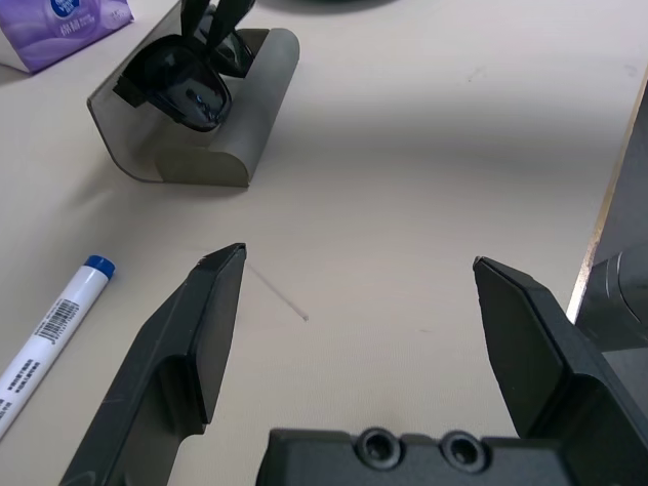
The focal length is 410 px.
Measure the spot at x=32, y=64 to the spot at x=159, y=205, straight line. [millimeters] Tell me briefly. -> About 226 mm, straight-line.
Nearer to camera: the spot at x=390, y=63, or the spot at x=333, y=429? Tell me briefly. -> Looks like the spot at x=333, y=429.
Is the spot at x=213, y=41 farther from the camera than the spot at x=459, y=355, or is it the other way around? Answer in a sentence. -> The spot at x=213, y=41 is farther.
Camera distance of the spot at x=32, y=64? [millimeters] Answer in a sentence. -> It's about 351 mm away.
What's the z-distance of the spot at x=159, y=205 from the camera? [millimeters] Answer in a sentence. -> It's roughly 252 mm from the lens.
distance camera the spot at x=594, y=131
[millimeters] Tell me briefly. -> 267 mm from the camera.
